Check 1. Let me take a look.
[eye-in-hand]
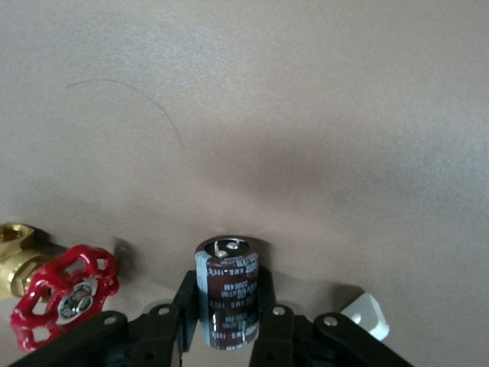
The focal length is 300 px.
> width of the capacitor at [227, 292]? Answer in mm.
Approx. 27 millimetres.
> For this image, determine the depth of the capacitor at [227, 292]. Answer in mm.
Approx. 131 millimetres.
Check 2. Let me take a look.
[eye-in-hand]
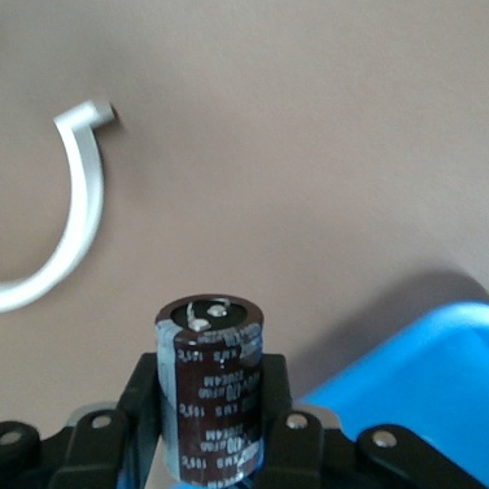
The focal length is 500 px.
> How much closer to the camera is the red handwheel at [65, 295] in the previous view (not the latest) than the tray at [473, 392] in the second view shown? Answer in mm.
179 millimetres.
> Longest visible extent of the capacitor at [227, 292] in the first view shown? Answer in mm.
Approx. 52 millimetres.
